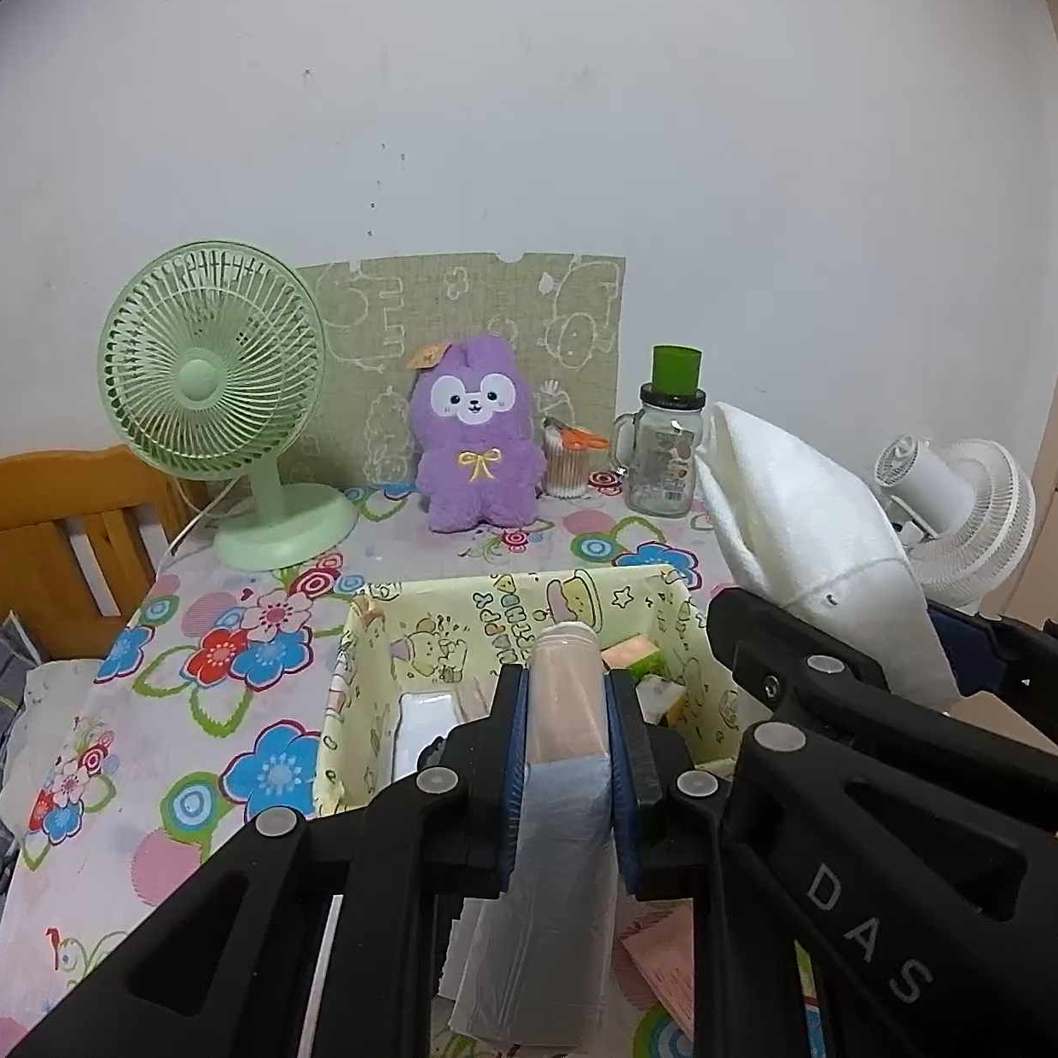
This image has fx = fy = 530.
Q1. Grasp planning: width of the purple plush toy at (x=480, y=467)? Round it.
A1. about 5 in

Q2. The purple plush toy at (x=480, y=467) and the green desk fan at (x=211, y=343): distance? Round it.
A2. about 11 in

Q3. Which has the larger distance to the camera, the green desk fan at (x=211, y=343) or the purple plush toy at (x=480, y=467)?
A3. the purple plush toy

